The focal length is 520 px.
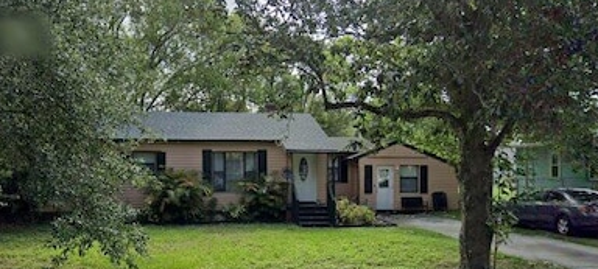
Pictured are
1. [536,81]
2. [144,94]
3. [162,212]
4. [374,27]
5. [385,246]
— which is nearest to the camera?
[536,81]

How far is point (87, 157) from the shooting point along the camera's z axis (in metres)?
7.34

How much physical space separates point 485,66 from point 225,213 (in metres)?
12.3

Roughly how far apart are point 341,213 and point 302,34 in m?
9.77

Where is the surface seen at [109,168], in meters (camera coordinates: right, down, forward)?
(-2.88, 0.52, 7.76)

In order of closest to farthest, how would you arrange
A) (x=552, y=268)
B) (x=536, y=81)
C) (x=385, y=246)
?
(x=536, y=81), (x=552, y=268), (x=385, y=246)

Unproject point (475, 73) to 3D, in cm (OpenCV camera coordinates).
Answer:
(172, -59, 532)

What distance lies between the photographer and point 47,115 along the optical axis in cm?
658

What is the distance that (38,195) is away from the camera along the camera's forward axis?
667cm

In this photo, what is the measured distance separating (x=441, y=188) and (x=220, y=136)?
29.4 ft

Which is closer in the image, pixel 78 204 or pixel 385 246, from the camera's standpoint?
pixel 78 204

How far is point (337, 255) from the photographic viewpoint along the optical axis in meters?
9.75

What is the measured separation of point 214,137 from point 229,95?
13483mm

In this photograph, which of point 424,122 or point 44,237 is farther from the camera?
point 44,237

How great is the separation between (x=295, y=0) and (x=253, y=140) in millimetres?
10414

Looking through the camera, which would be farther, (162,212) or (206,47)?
(206,47)

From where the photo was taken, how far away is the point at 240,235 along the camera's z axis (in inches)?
500

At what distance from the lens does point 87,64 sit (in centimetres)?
721

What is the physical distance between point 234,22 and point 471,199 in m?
4.35

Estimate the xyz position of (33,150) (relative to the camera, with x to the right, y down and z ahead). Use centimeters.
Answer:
(-348, 20, 662)

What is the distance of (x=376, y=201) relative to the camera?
19920 millimetres

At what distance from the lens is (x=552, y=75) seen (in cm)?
488

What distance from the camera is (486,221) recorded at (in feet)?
25.6
